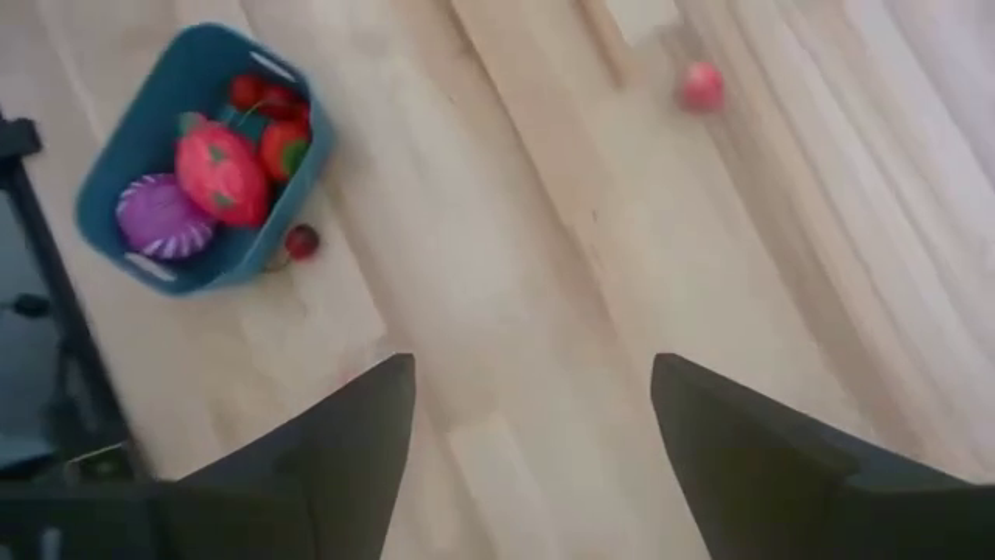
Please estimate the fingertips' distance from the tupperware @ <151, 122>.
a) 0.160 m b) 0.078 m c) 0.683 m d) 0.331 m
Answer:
d) 0.331 m
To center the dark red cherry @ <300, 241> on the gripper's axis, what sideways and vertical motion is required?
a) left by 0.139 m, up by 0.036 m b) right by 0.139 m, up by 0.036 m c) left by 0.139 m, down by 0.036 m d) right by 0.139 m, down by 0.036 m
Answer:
c) left by 0.139 m, down by 0.036 m
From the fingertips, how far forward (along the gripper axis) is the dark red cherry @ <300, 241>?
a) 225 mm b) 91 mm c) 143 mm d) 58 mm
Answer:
a) 225 mm
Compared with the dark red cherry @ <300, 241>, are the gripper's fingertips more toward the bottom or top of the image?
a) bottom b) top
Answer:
a) bottom
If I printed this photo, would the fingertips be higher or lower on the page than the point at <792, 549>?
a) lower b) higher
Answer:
b) higher
